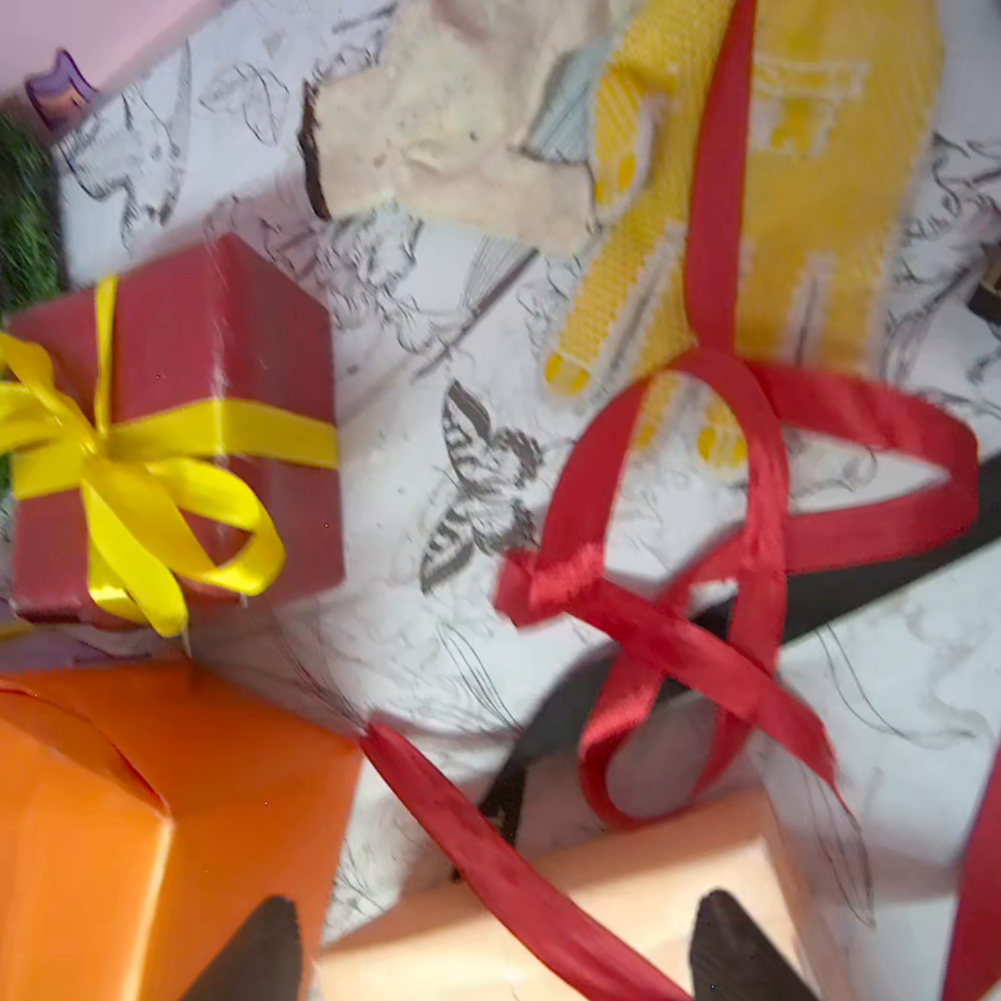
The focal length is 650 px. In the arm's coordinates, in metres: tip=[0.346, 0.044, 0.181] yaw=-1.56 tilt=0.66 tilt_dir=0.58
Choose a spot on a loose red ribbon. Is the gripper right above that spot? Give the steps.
Loose red ribbon: at (764, 505)
Spot straight below the gripper: (668, 740)
Error right in the picture ≈ 0.037 m
Error up in the picture ≈ 0.084 m
Picture right, in the arm's axes = (cos(yaw), sin(yaw)) = (cos(-1.56), sin(-1.56)) = (0.011, -1.000)
Picture up, in the arm's axes = (-sin(yaw), cos(yaw)) = (1.000, 0.011)
Move = error right * picture right + error up * picture up = 0.037 * (0.011, -1.000) + 0.084 * (1.000, 0.011) = (0.084, -0.036) m
Target = tip + move = (0.346, 0.044) + (0.084, -0.036) = (0.430, 0.008) m
Distance to move = sqrt(0.084^2 + (-0.036)^2) = 0.091 m
Lined up (within 0.02 m)? 0.091 >= 0.02, so no
